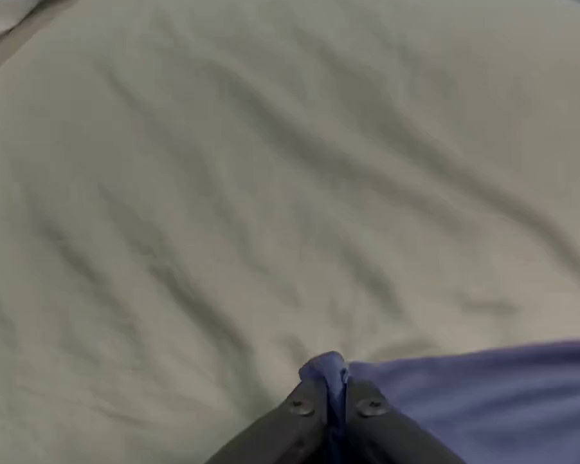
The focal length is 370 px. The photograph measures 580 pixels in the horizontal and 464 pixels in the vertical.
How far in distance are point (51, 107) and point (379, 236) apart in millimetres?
296

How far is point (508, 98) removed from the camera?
0.868 ft

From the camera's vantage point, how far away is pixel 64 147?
237mm

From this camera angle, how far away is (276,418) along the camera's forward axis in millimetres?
87

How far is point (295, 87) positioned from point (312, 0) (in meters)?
0.193

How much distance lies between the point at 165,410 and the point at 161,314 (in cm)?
4.6

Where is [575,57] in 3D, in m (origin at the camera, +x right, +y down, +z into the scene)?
(0.361, -0.228, 0.333)

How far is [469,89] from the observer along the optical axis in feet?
0.879

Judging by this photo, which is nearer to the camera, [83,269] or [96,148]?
[83,269]

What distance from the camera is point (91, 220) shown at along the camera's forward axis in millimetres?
199

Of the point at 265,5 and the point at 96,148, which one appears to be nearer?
the point at 96,148

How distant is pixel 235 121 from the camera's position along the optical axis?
0.792 feet

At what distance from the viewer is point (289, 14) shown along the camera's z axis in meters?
0.345

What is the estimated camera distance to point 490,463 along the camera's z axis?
114 millimetres

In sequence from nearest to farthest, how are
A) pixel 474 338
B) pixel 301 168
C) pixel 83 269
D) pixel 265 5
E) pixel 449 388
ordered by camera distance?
pixel 449 388 → pixel 474 338 → pixel 83 269 → pixel 301 168 → pixel 265 5

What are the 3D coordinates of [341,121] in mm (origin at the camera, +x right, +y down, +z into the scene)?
(34, -76, 240)

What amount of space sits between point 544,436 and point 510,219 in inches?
5.07

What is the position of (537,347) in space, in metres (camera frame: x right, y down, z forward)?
(0.112, 0.055, 0.136)

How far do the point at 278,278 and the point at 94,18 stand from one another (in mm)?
446

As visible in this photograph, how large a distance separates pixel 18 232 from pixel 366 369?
0.723 feet

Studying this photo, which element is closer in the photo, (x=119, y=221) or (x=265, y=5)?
(x=119, y=221)

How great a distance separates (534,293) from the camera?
167 mm

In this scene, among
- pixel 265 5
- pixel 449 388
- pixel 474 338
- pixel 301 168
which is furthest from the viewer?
pixel 265 5
